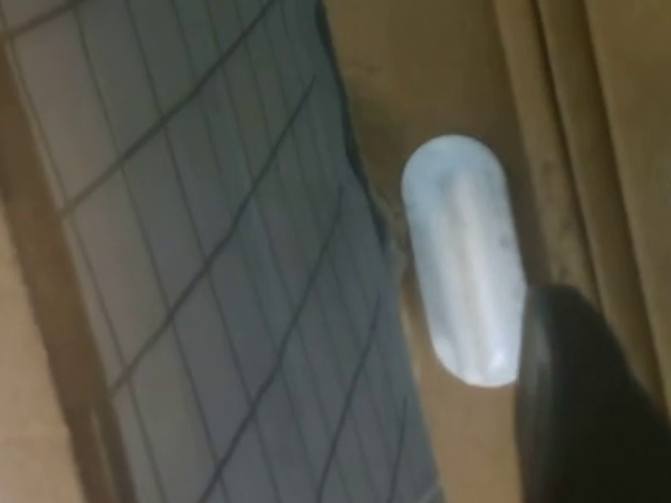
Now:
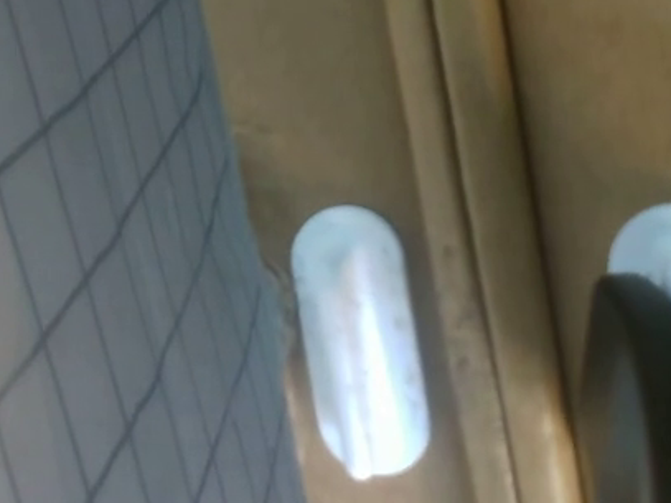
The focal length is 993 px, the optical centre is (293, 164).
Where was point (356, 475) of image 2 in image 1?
[470, 385]
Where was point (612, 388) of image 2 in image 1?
on the gripper
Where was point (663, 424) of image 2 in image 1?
on the gripper
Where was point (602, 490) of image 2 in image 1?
on the gripper
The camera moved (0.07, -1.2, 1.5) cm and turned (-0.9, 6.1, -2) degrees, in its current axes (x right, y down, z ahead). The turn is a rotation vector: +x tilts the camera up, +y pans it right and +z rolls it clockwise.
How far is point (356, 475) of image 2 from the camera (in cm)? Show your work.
In image 1: (470, 385)
Lens distortion: small
Without the rotation = (470, 385) rotated by (0.9, -6.1, 2) degrees = (355, 370)
Disparity in y = 370 - 475 = -105 px
Pixels from centre = 370 - 164 = 206 px
Depth = (focal length * move down - pixels from centre * move ahead) / disparity = (993 * (-1.2) - 206 * 1.5) / (-105) = (-1191.6 - 309) / (-105) = -1500.6 / (-105) = 14.3 cm
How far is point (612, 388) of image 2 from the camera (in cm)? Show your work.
In image 1: it moves with the camera, so can't triangulate
Estimated depth: about 10.7 cm
